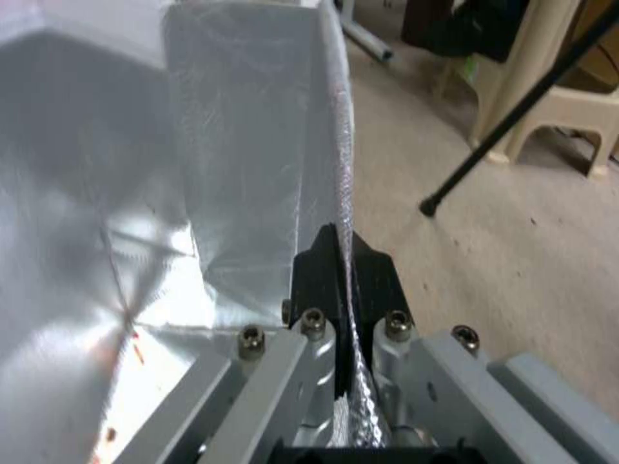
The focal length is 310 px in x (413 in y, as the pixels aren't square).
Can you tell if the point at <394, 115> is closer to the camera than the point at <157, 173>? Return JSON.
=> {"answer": false}
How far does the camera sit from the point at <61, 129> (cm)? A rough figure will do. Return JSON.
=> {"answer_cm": 21}
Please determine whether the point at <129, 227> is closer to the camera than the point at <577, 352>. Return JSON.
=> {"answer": true}
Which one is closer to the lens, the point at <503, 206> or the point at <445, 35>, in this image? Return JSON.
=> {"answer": "point at <503, 206>"}
